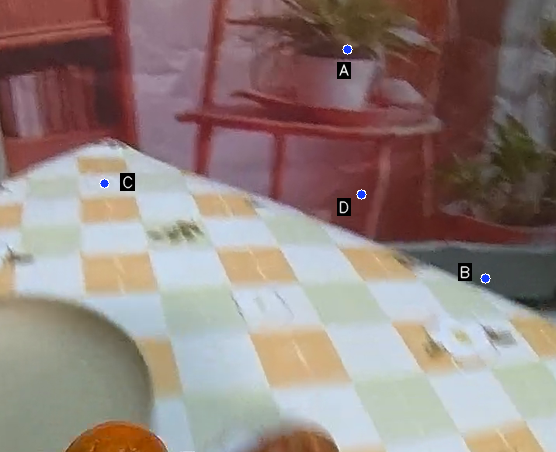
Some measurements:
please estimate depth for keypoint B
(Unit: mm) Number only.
1211
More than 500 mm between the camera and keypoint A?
yes
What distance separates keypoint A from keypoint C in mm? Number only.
499
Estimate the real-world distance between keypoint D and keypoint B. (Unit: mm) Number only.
384
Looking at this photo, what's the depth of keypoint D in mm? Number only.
1039
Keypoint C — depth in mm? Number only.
584
